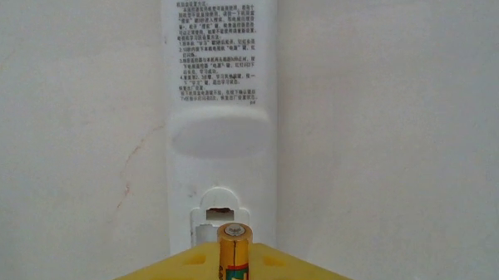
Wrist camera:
**Applying a synthetic depth-of-field filter focused right near the lens, which would lose more detail, the white remote or the battery located at x=235, y=236?
a. the white remote b. the battery**
a

**When rendering a z-buffer whose values increase with distance from the camera, which has the smaller value, the white remote or the battery located at x=235, y=236?
a. the battery b. the white remote**
a

